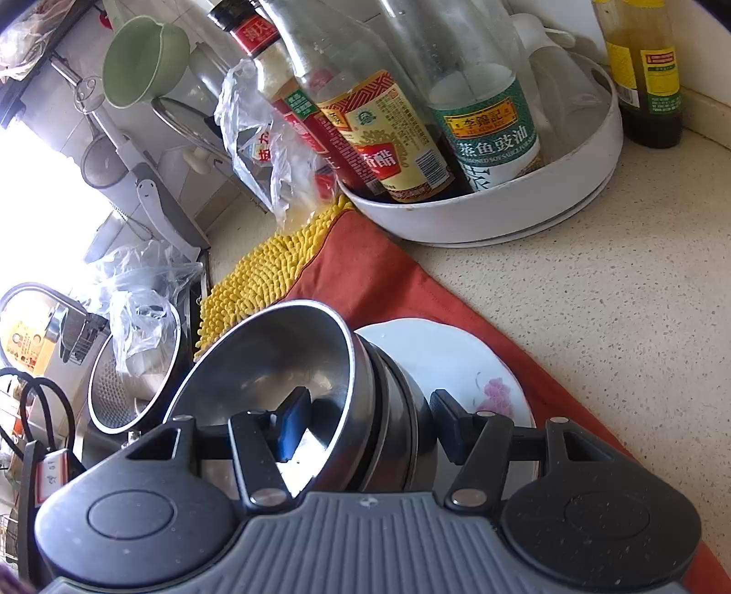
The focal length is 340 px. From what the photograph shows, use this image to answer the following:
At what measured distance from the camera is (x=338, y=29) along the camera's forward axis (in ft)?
0.478

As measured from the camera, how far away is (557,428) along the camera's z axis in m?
0.078

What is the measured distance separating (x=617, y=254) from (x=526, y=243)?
70 millimetres

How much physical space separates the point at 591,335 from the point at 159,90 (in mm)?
598

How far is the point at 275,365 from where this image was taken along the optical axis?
6.63 inches

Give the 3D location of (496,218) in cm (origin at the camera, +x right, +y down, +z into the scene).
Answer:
(8.5, -6.6, 21.1)

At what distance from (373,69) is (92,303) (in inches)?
23.90

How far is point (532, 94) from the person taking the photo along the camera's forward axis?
0.174m

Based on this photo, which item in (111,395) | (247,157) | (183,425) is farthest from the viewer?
(111,395)

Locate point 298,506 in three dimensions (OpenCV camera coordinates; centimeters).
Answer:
(-1.3, 3.5, 5.6)

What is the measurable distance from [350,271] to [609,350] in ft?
0.668

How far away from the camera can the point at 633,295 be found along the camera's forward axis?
0.164m

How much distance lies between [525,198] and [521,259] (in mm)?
47

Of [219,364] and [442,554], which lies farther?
[219,364]

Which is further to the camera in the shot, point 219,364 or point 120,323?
point 120,323

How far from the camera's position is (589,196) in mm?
205

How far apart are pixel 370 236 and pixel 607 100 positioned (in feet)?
0.760

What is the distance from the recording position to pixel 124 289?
474mm

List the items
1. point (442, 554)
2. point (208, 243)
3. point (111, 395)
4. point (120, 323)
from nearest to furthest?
point (442, 554) → point (120, 323) → point (111, 395) → point (208, 243)

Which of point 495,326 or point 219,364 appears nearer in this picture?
point 219,364

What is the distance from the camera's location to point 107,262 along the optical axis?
49.0cm

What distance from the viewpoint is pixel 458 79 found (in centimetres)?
14.3

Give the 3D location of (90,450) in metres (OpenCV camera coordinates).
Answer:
(-0.747, 0.356, 0.627)
